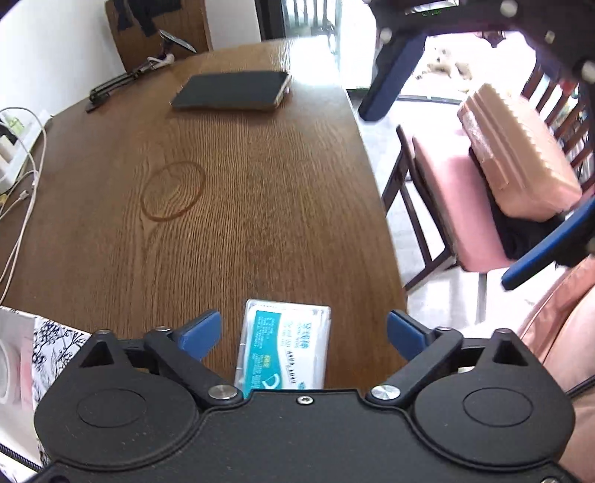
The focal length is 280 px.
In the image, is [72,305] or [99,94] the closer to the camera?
[72,305]

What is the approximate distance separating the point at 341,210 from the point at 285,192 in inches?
1.72

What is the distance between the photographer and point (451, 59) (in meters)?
1.339

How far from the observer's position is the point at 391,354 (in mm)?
151

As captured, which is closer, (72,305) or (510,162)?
(72,305)

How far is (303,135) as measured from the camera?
9.19 inches

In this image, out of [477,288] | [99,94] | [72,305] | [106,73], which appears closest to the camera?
[72,305]

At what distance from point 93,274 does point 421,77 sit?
1.903 meters

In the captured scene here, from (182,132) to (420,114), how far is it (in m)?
1.441

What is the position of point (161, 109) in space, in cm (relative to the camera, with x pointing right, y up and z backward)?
(-17.2, 16.5, -27.9)

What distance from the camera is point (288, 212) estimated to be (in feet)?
0.651

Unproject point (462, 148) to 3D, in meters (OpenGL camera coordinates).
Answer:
(0.372, 0.225, -0.547)

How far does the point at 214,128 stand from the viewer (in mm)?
249

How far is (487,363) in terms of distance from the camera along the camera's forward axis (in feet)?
0.210

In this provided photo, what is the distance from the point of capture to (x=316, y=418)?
5.2 centimetres

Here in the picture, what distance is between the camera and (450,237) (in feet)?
1.600

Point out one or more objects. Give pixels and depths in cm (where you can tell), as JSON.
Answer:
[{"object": "ring stain", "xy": [172, 191]}, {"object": "dark notebook", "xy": [232, 91], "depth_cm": 26.6}, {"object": "wooden table", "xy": [223, 208], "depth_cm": 20.4}]

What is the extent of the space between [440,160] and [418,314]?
1.889 feet
